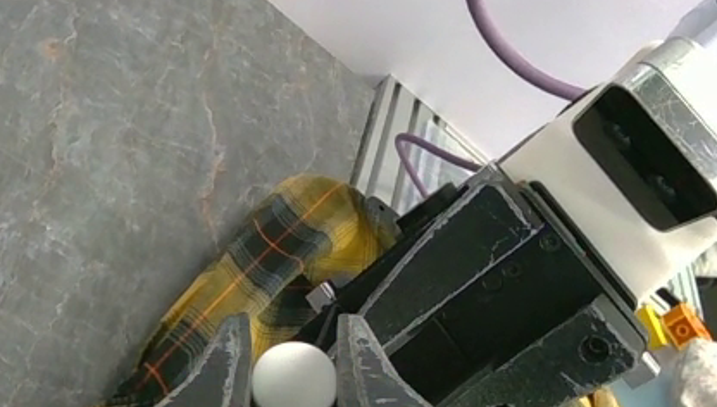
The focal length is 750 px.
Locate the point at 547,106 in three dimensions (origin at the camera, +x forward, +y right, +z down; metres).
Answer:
(0.837, 0.205, -0.106)

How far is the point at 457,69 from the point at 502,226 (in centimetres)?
63.3

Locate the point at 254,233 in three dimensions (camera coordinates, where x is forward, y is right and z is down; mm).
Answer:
(498, -71, 21)

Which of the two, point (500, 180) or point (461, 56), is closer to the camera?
point (500, 180)

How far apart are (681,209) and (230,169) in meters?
0.43

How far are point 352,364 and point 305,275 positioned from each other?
15.85 inches

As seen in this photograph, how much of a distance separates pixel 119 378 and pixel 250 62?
13.86 inches

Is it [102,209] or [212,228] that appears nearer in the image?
[102,209]

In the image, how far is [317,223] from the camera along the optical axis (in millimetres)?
536

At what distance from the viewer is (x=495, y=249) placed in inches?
8.54

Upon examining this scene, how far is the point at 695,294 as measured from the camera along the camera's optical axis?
44.42 inches

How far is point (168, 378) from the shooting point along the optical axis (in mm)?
398

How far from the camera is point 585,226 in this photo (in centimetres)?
23.0

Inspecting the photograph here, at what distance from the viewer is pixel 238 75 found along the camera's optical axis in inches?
26.20

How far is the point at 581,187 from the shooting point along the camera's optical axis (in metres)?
0.23

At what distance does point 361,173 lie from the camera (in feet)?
2.32

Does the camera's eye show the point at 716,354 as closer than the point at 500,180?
No

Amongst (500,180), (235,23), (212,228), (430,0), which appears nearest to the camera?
(500,180)

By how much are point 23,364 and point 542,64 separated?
1.989 feet

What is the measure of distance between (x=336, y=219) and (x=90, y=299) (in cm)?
18.7

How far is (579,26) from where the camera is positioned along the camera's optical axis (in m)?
0.78

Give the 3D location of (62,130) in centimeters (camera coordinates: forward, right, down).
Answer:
(49.8, -20.2, -5.0)

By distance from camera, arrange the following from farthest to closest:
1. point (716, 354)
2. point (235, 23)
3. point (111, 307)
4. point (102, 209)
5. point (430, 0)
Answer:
1. point (716, 354)
2. point (430, 0)
3. point (235, 23)
4. point (102, 209)
5. point (111, 307)
